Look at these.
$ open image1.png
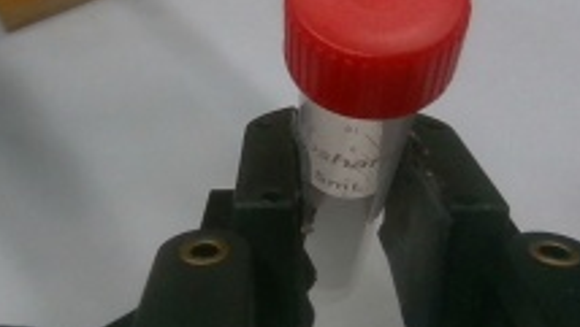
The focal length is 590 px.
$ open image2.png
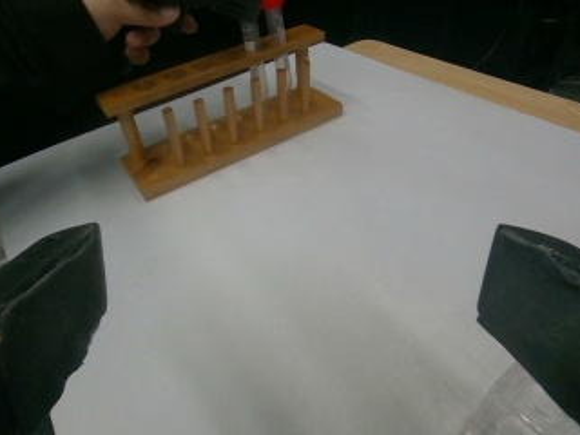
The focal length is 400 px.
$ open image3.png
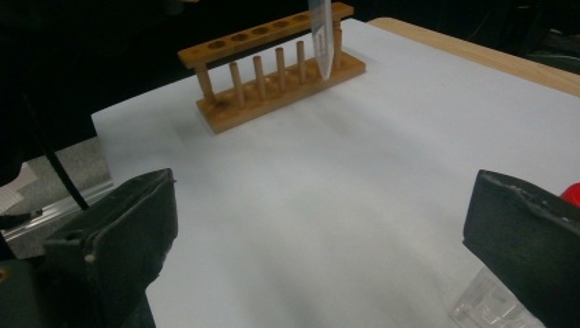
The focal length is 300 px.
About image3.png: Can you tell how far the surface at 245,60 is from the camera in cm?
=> Approximately 50.2 centimeters.
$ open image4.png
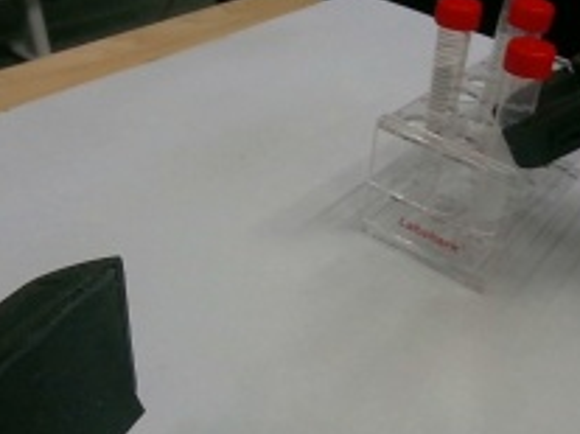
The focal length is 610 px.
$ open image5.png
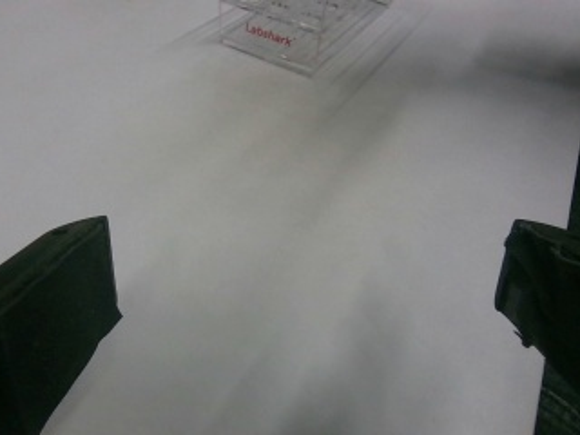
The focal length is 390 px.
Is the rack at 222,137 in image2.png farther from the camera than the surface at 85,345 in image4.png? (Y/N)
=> Y.
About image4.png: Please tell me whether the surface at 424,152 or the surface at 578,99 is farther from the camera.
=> The surface at 424,152.
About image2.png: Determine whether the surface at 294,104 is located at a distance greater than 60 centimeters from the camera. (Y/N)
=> N.
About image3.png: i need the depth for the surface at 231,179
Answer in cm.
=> Approximately 31.0 centimeters.
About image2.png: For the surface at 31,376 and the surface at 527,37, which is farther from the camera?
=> The surface at 527,37.
